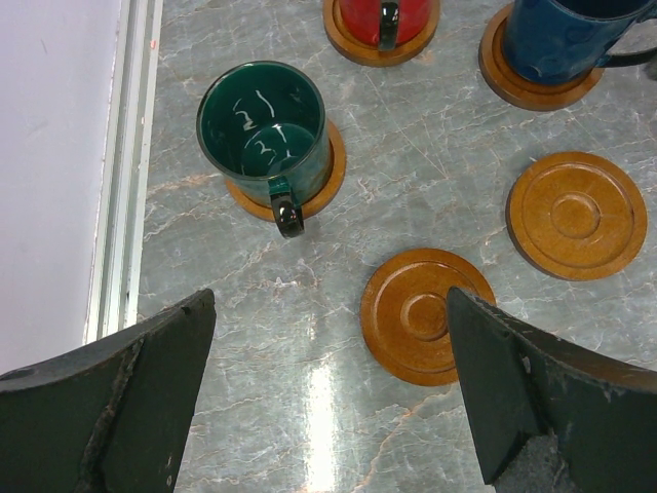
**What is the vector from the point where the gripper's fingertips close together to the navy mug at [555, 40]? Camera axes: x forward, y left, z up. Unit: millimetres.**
[150, -168, 175]

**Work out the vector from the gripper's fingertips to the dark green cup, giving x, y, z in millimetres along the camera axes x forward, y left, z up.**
[184, 59, 127]

